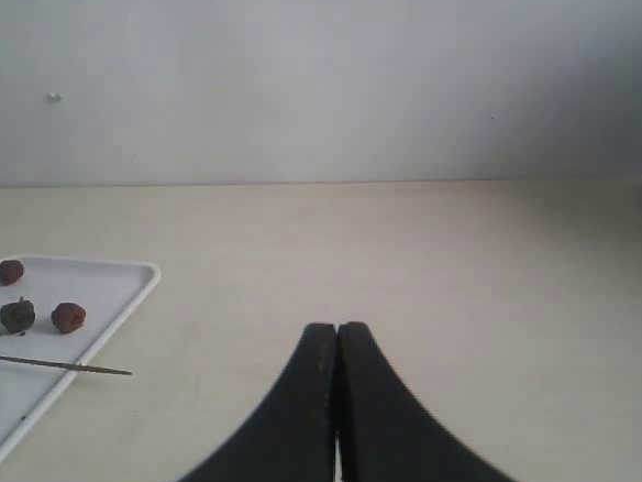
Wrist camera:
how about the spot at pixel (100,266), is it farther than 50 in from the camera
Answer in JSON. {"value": false}
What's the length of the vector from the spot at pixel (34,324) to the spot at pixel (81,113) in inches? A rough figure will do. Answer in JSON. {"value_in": 13}
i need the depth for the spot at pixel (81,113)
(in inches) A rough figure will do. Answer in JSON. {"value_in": 28}
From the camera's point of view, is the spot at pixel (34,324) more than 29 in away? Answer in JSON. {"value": false}
